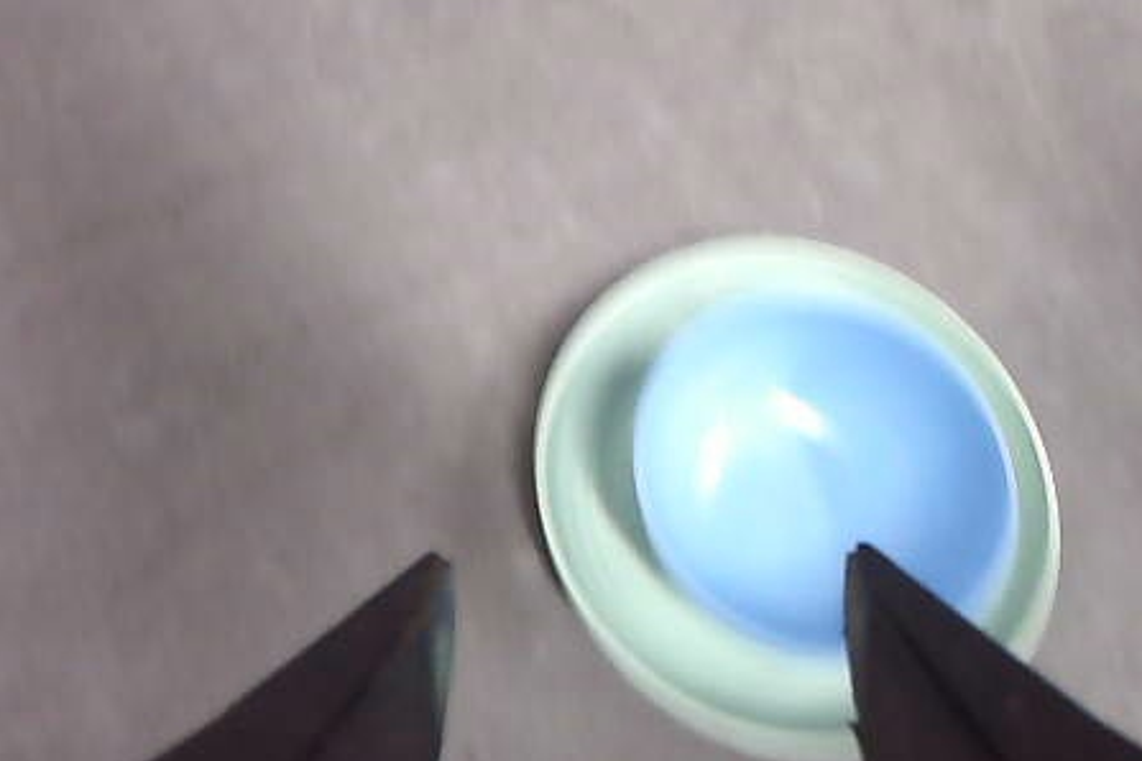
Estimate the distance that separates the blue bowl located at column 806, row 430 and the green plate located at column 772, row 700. The blue bowl located at column 806, row 430 and the green plate located at column 772, row 700 sit about 107 mm from each other.
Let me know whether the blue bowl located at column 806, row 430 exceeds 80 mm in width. yes
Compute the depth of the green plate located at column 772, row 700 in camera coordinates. From the lens, the green plate located at column 772, row 700 is about 411 mm away.
